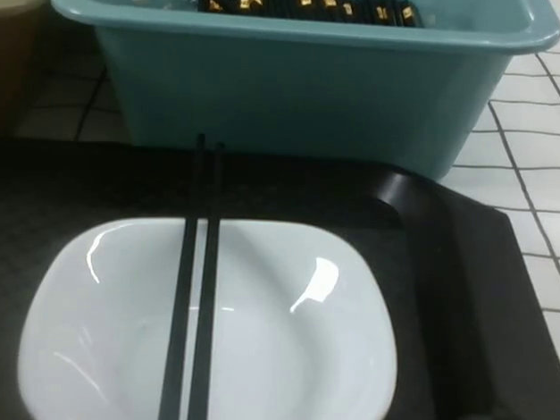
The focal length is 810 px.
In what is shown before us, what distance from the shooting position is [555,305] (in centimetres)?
34.4

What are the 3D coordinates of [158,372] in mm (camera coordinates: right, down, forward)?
(-44, 58, 288)

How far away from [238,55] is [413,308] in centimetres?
13.5

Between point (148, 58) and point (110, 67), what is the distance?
2.3cm

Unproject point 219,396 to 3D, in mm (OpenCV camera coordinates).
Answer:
(-21, 66, 282)

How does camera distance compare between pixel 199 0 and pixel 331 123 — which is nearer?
pixel 331 123

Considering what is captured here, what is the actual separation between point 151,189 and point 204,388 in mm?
153

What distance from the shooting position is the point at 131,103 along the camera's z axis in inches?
15.52

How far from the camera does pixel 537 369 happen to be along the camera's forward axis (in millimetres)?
265

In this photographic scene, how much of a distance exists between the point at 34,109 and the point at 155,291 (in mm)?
180

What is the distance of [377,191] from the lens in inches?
15.75

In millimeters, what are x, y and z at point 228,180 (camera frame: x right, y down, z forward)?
(-26, -15, 401)

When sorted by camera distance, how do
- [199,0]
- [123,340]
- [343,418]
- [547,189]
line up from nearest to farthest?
1. [343,418]
2. [123,340]
3. [547,189]
4. [199,0]

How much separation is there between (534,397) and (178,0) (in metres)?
0.381

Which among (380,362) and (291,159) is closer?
(380,362)

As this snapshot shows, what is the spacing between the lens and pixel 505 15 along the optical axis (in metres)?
0.405

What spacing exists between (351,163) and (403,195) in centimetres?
3.3

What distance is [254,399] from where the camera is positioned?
0.282 meters

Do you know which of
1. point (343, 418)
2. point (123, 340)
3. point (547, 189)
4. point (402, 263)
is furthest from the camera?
point (547, 189)

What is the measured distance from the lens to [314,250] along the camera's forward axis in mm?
313

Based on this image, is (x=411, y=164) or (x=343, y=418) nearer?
(x=343, y=418)

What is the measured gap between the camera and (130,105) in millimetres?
395

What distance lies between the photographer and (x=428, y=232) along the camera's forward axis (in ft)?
1.161
